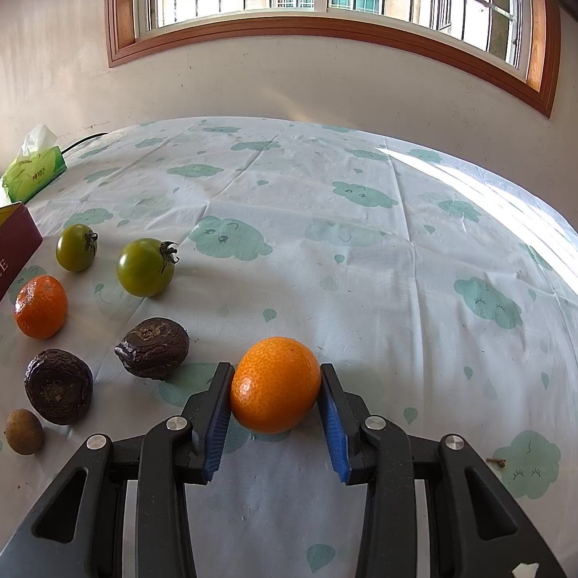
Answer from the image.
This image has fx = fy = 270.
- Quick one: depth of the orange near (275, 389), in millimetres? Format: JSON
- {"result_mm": 93}
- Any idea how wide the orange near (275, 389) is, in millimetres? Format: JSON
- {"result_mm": 32}
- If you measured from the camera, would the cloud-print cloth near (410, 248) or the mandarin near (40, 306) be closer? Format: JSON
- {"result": "mandarin"}
